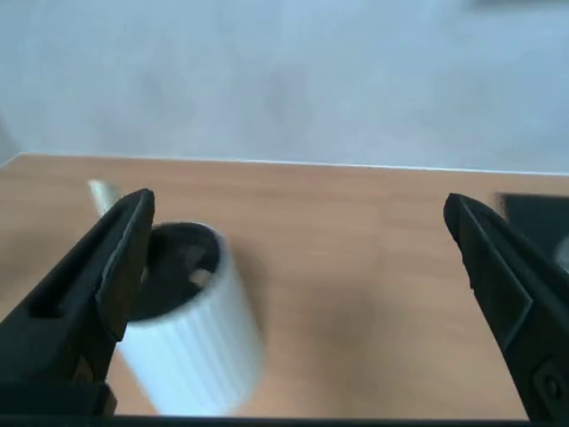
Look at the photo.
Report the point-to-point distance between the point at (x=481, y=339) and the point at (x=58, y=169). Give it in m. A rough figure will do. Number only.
1.11
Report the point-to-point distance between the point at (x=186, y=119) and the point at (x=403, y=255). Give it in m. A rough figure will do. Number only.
0.57
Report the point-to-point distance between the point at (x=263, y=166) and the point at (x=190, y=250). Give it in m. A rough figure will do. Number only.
0.52
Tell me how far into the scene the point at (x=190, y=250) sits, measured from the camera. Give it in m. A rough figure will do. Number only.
0.44
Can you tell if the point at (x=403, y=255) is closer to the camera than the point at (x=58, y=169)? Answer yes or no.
yes
